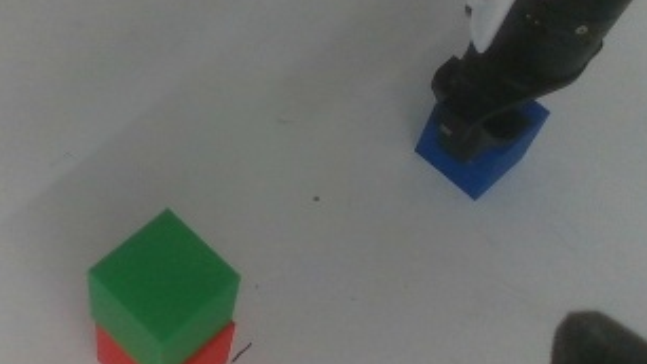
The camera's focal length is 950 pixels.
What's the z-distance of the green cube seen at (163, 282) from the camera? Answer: 0.425m
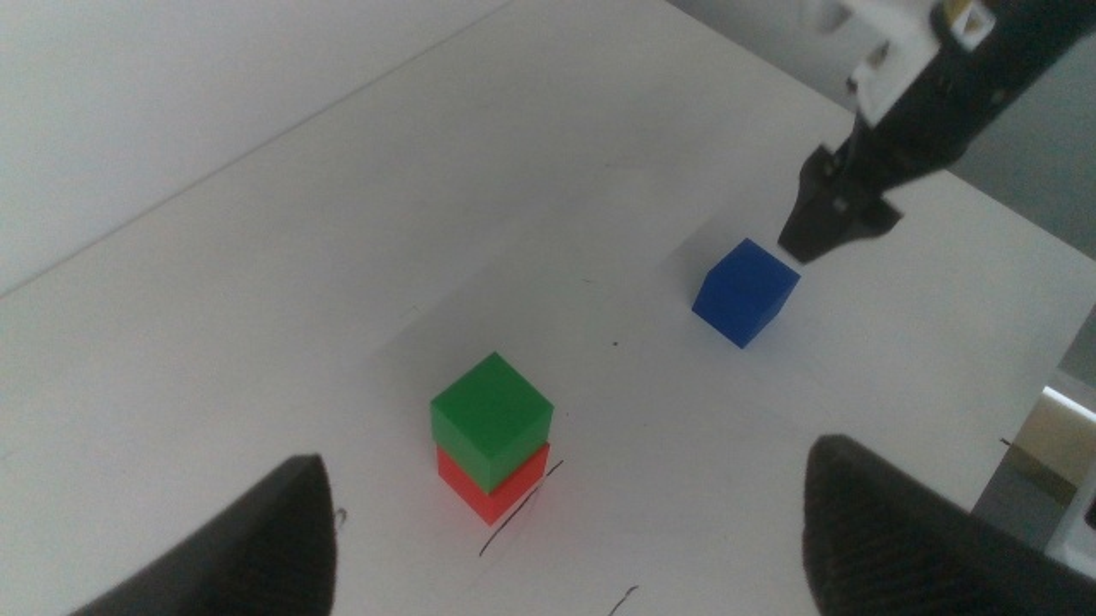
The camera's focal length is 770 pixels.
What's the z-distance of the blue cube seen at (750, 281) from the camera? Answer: 0.575m
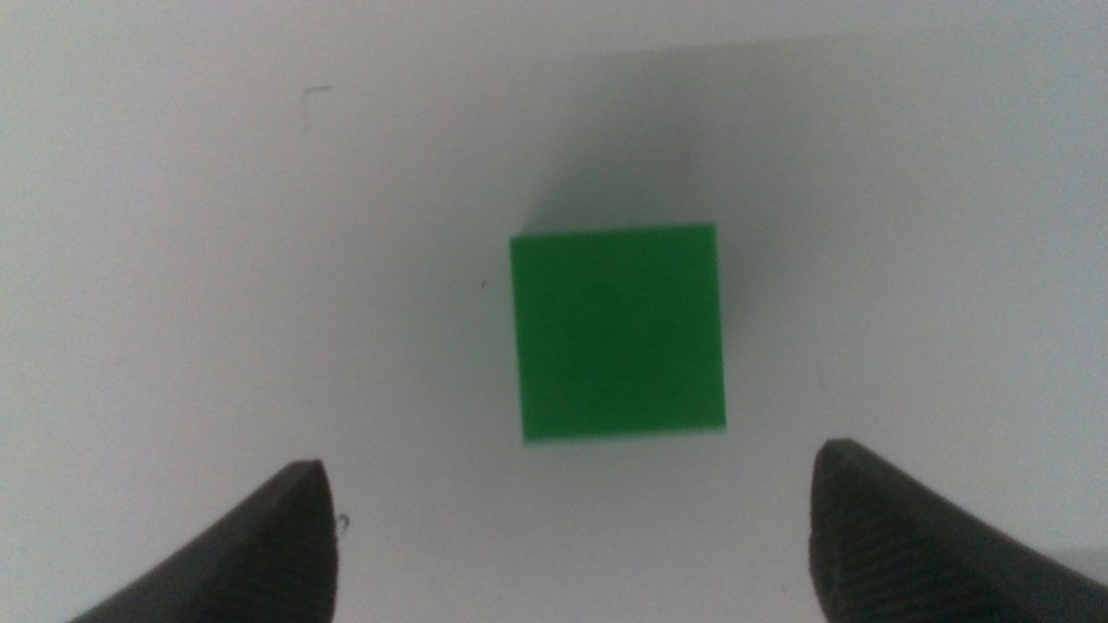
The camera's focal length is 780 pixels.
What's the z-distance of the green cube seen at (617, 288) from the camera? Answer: 0.177m
